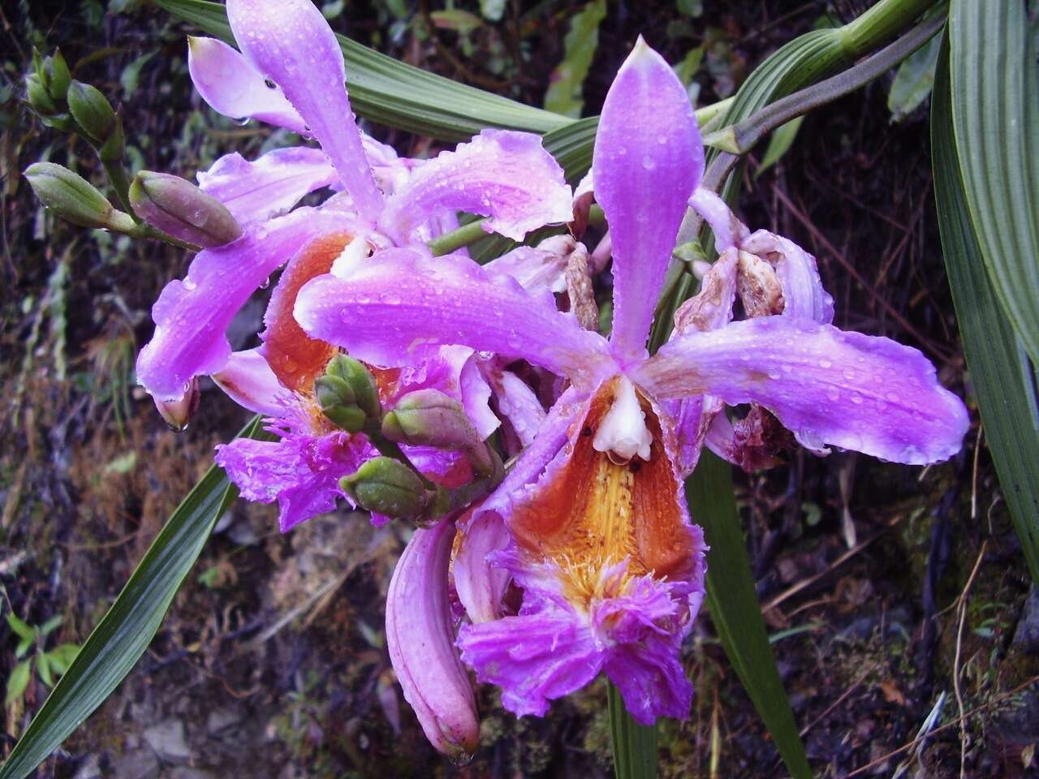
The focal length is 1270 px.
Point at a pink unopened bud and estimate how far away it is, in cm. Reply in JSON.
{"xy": [430, 644], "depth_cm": 25.0}
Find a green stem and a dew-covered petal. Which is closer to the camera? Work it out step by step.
Green stem: pixel (822, 92), depth ≈ 31.3 cm
Dew-covered petal: pixel (820, 385), depth ≈ 23.8 cm
Comparison: 23.8 < 31.3
Closer: dew-covered petal
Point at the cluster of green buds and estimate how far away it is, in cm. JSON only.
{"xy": [135, 195], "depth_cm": 24.7}
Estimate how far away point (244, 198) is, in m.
0.29
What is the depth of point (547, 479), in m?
0.25
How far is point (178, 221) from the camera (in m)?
0.25
